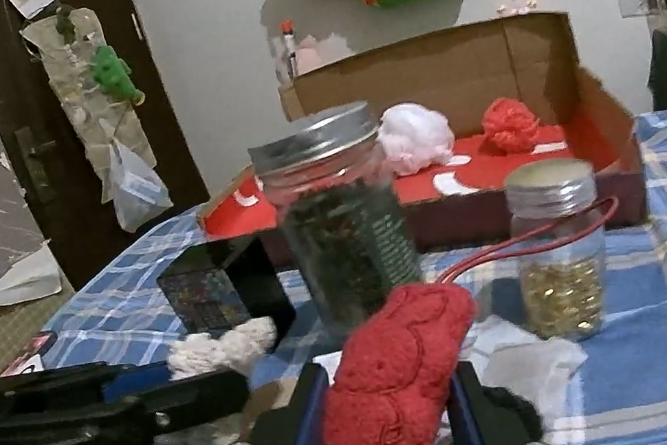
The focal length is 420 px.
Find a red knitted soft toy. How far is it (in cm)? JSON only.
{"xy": [386, 399], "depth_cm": 10.4}
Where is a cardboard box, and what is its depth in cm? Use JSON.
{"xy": [454, 71], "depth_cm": 45.6}
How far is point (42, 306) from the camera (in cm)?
92.7
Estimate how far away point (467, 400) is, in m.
0.10
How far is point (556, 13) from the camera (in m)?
0.37
